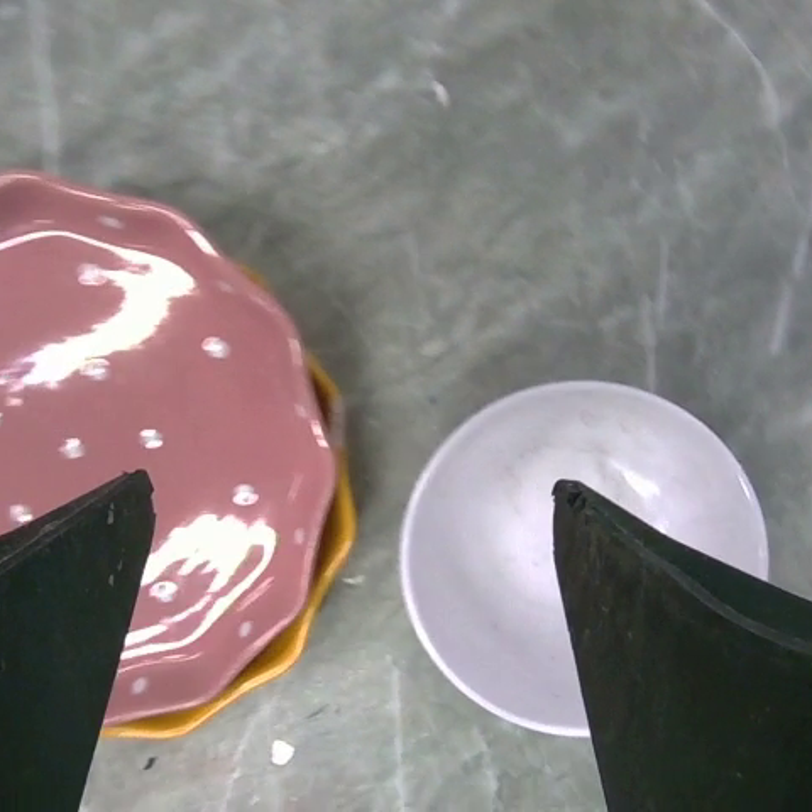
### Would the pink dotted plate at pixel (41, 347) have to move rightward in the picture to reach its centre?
yes

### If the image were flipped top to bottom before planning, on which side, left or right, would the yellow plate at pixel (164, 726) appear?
left

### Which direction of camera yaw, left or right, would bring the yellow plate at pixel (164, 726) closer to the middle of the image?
left

